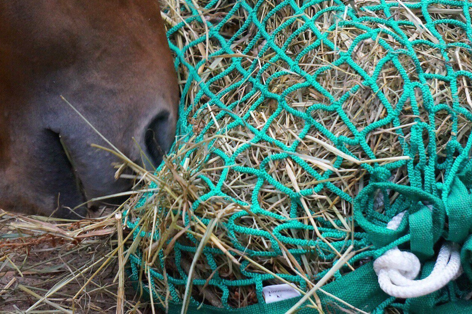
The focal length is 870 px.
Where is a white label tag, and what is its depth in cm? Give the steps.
Position in the image: (279, 293)
Edges: (263, 294), (298, 292)
Apparent size = sqrt((298 - 263)**2 + (294 - 292)**2) = 35 px
Real size ~ 3.5 cm
Distance from the camera = focal length * real size / apparent size = 870 * 3.5 / 35 = 87.0 cm
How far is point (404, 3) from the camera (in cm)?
96.6
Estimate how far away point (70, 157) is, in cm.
97.5
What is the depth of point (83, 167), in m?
0.966
